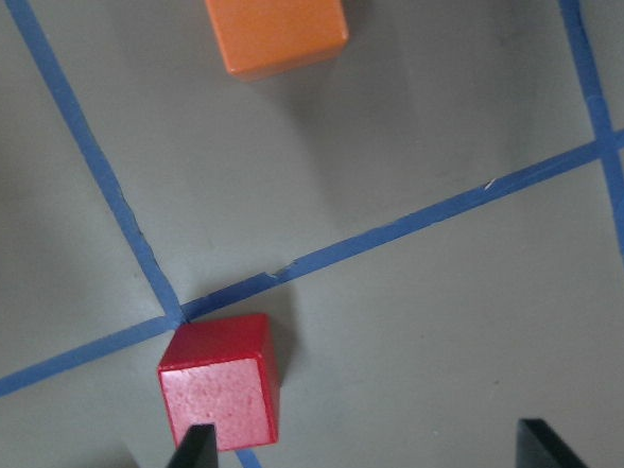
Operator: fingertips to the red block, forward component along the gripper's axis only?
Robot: About 0.06 m
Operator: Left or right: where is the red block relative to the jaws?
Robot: Left
